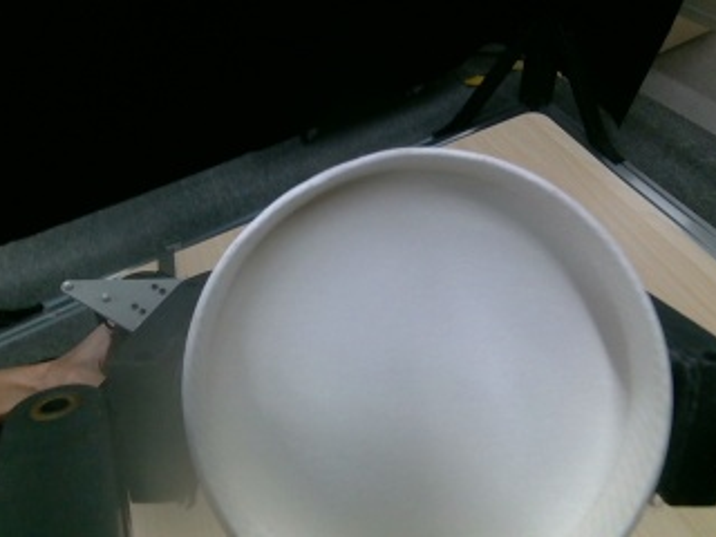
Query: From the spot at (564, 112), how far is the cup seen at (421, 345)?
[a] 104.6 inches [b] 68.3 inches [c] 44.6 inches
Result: b
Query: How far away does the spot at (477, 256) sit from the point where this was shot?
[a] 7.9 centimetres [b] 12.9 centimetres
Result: a
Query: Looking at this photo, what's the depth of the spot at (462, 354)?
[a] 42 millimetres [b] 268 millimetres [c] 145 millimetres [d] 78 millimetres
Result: d
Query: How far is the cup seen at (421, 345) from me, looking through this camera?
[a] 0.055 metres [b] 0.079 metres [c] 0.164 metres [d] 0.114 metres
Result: b
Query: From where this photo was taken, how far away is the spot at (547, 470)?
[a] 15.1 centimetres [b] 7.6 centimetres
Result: b
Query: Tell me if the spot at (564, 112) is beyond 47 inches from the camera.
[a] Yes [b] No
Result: a
